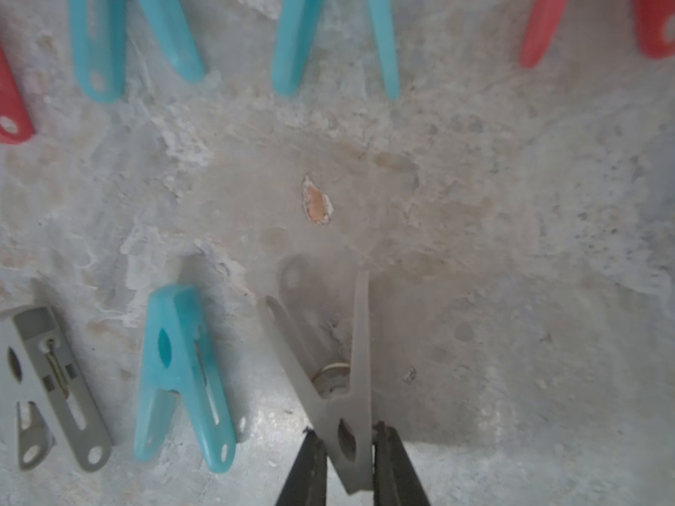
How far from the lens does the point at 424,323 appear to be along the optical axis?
0.092 meters

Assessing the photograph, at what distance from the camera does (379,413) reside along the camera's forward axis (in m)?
0.100

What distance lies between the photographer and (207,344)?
0.103m

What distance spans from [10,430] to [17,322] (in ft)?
0.132

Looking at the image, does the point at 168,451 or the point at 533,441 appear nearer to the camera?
the point at 533,441

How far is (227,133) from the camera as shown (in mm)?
94

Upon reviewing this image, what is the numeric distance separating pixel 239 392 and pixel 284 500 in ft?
0.154

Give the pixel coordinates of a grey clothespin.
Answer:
[344, 401]

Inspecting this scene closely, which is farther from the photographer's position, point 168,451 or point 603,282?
point 168,451

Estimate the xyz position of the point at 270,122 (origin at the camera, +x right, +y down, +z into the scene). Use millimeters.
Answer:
(-18, -34, 91)

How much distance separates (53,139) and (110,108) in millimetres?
23

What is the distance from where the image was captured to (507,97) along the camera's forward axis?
0.079 meters

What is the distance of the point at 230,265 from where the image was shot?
3.98 inches

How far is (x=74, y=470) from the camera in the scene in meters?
0.129

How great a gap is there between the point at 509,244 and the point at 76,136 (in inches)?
5.16

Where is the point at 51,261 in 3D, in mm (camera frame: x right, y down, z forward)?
(-96, 3, 114)

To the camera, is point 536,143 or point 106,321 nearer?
point 536,143

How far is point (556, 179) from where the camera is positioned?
80 mm
